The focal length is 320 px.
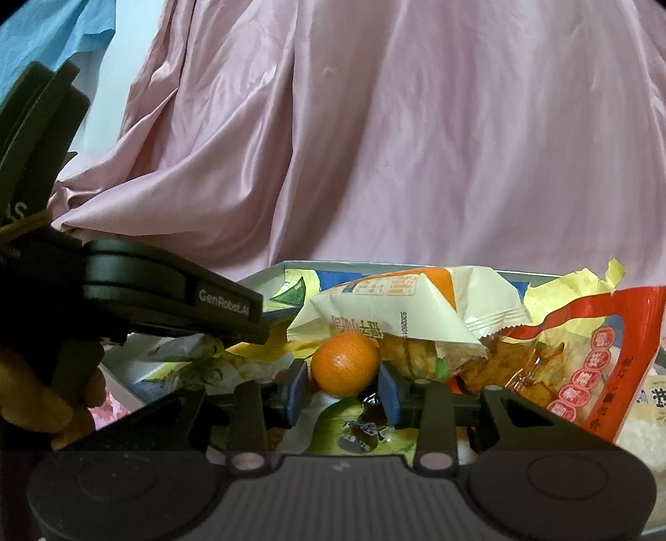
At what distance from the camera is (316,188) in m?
0.43

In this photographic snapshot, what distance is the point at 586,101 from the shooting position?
0.837 ft

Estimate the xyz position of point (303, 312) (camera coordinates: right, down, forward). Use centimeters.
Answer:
(-2.0, 2.9, 21.5)

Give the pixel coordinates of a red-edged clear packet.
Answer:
(598, 357)

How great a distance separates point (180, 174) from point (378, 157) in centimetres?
26.4

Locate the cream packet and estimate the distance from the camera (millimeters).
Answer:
(404, 310), 141 millimeters

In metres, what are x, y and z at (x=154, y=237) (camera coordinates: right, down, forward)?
(-0.226, -0.045, 0.361)

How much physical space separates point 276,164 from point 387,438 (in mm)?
341

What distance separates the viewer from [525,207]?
0.33 meters

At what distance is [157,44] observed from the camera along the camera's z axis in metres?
0.37

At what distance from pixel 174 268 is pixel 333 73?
353mm

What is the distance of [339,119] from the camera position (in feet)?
1.31

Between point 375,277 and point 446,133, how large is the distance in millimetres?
297

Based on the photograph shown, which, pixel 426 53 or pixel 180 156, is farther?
pixel 180 156

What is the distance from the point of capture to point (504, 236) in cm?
35.3

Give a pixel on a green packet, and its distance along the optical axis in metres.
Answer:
[364, 432], 0.135 metres

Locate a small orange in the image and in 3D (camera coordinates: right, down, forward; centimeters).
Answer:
(344, 366), at (0.5, 4.2, 13.6)

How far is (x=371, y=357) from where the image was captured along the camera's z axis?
0.463ft

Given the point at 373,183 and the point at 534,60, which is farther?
the point at 373,183

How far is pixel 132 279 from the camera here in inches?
3.51

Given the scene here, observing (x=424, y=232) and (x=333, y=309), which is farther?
(x=424, y=232)
